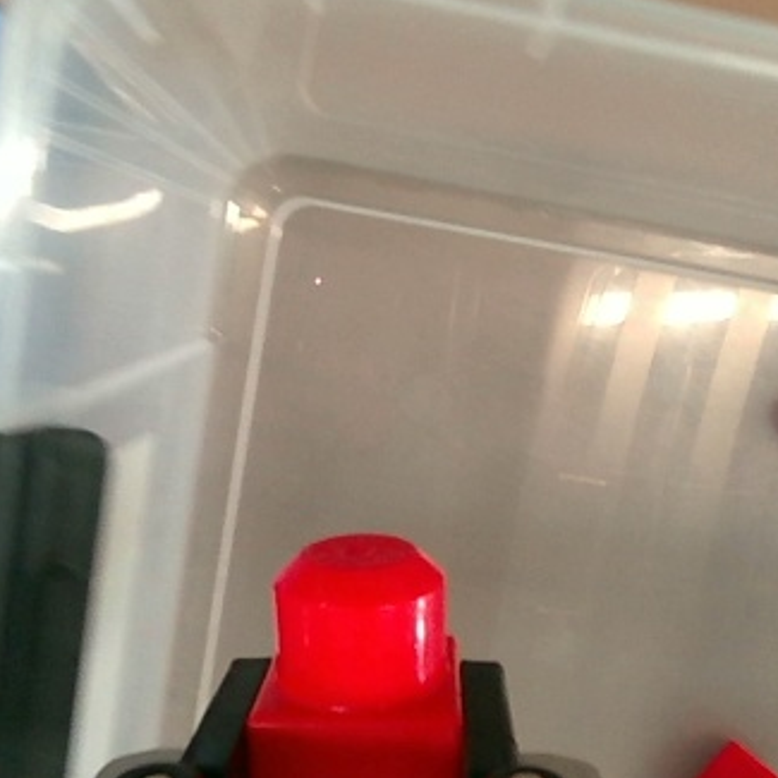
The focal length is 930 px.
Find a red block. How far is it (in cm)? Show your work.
Position in the image: (353, 774)
Edge pixels: (247, 746), (463, 741)
Apparent size = √((463 − 247)² + (746 − 741)²) = 216 px
True size ≈ 3.1 cm
Distance = focal length × true size / apparent size = 930 × 3.1 / 216 = 13.3 cm
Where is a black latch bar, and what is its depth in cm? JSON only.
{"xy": [1, 606], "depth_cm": 18.0}
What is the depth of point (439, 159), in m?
0.303
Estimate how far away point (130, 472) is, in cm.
26.8
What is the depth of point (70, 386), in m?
0.204
